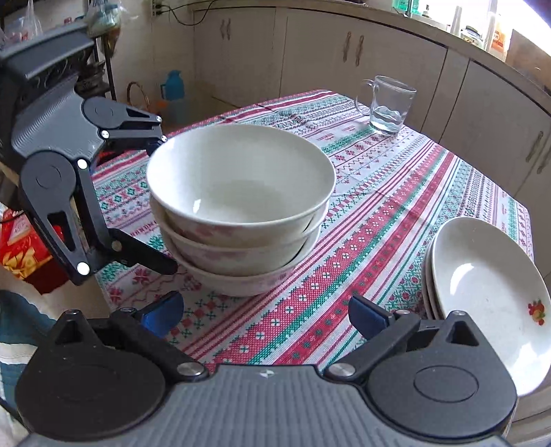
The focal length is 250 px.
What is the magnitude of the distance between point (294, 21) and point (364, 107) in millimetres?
803

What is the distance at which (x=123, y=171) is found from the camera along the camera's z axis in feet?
0.929

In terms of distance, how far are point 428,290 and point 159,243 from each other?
8.65 inches

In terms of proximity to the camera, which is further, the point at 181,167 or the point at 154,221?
the point at 154,221

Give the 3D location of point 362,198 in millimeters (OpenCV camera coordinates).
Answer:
(107, -43, 272)

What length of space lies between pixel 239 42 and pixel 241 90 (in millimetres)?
311

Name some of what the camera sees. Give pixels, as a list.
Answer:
- plates (488, 285)

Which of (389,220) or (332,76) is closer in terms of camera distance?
(389,220)

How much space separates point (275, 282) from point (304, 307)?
3.8 centimetres

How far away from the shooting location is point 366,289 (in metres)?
0.195

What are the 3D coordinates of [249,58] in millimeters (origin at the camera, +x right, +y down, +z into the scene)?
(-98, -991, 1179)

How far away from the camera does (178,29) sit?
3.955 feet

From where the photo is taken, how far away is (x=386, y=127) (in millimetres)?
389

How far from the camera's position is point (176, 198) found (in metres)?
0.153

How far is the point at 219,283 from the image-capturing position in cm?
14.1

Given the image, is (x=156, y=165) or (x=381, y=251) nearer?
(x=156, y=165)

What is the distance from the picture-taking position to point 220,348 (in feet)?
0.513

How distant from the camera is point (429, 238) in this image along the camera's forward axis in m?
0.238
